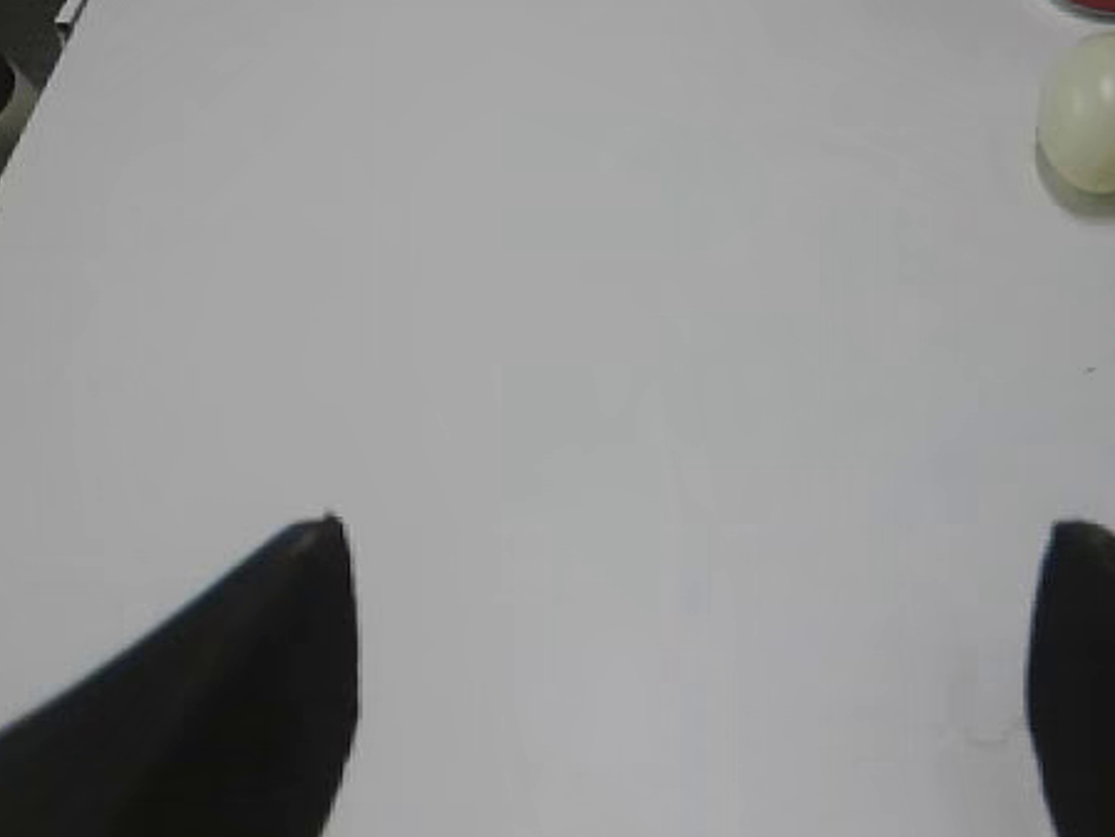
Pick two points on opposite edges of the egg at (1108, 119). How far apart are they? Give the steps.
True span ~ 5.2 cm
Opposite edges: (1108, 36), (1108, 192)
Span in pixels = 192 - 36 = 156 px
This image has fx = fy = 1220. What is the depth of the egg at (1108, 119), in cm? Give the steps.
Depth = focal length * true span / span in pixels = 1220 * 5.2 / 156 = 40.7 cm
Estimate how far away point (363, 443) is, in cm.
38.7
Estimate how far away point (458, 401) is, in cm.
39.3
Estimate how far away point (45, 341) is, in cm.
42.2
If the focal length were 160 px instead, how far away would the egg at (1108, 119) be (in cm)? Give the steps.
Depth = focal length * true span / span in pixels = 160 * 5.2 / 156 = 5.3 cm
